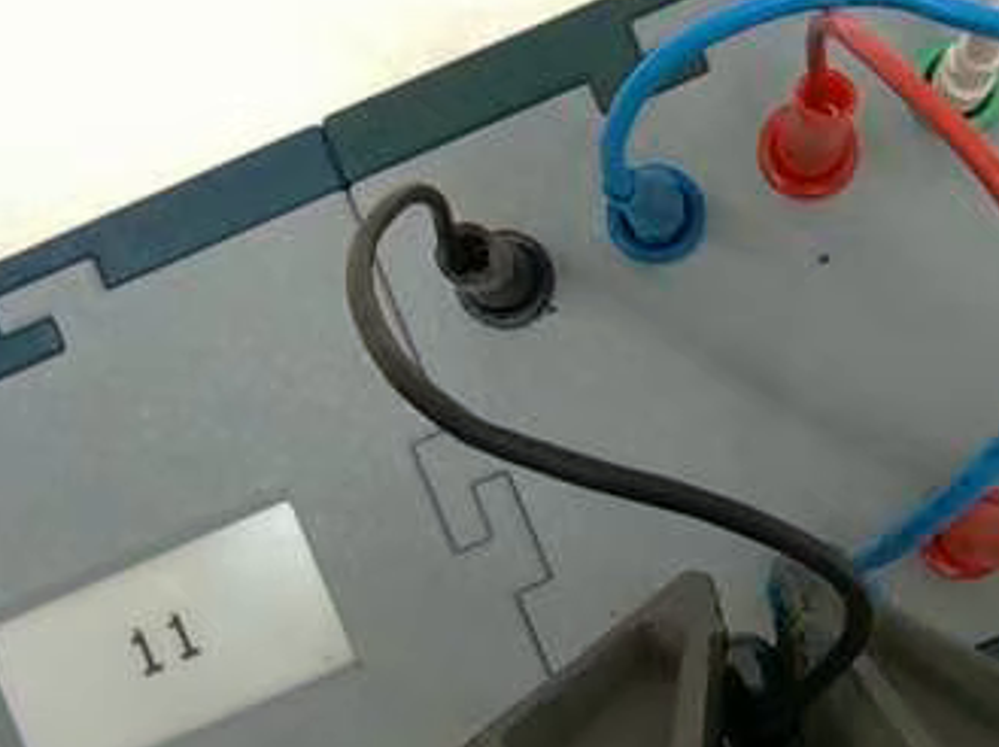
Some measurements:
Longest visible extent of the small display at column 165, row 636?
5.0 cm.

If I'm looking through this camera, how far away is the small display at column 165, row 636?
18.5 cm.

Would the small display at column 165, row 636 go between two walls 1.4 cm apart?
No.

